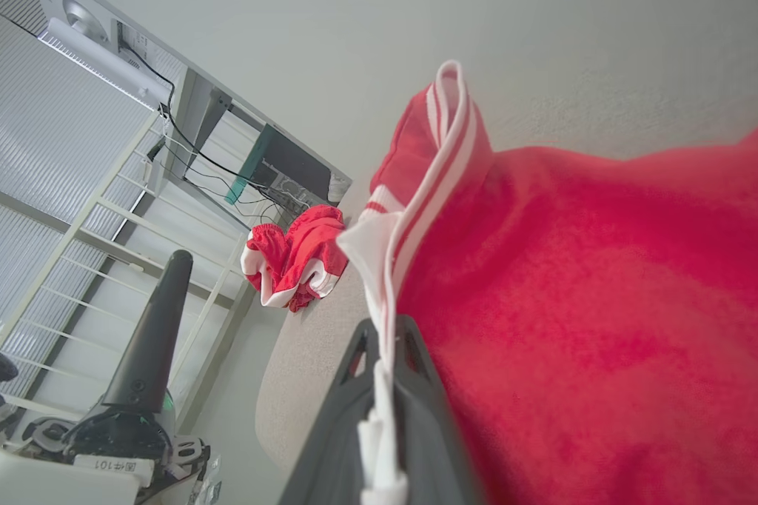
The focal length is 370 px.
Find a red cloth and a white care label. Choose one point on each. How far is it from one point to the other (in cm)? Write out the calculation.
Red cloth: at (294, 261), depth ≈ 44.8 cm
White care label: at (130, 465), depth ≈ 15.2 cm
Difference across the image ≈ 9.0 cm
Depth difference = 44.8 - 15.2 = 29.6 cm
Distance = √(difference across the image² + depth difference²) = √(9.0² + 29.6²) = 30.9 cm
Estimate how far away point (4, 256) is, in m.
1.77
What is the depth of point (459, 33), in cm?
64.1
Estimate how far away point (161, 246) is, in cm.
215.4
